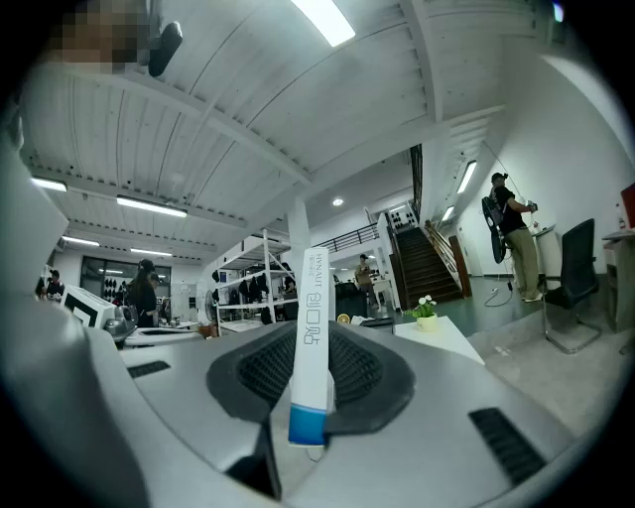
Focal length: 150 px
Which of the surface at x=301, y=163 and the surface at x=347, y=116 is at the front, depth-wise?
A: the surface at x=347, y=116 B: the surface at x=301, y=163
A
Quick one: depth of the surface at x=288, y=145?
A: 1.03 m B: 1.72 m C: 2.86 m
B
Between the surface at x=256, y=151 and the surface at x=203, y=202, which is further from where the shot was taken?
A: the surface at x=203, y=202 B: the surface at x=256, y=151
A
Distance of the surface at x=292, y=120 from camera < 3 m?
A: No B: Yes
B
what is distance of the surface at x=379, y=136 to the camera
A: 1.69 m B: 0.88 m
A
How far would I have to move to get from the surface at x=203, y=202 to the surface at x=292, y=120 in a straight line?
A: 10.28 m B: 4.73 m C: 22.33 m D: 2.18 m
D
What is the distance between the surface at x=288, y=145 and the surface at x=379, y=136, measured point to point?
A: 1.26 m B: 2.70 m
A
